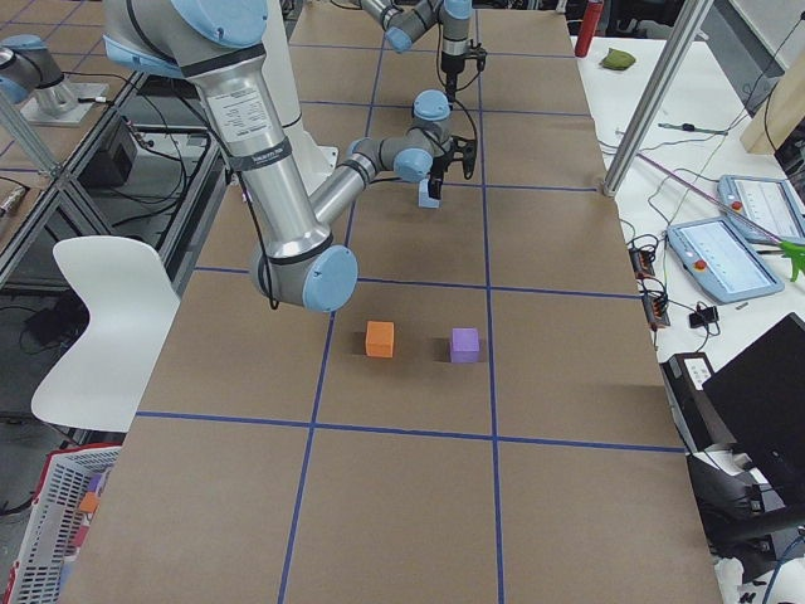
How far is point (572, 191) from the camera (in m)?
1.447
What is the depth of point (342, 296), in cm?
80.9
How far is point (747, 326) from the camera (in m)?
1.286
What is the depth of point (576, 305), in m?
1.204
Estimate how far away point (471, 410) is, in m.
1.039
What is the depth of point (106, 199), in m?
2.439
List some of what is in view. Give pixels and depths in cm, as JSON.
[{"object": "red bottle", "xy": [589, 27], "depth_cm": 198.7}, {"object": "white plastic basket", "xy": [45, 551], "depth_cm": 149.0}, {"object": "reacher grabber stick", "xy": [795, 248], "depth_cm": 134.7}, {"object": "aluminium frame post", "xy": [688, 29], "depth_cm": 102.0}, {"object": "black laptop", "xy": [760, 394], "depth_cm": 86.2}]
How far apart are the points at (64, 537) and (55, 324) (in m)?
0.866
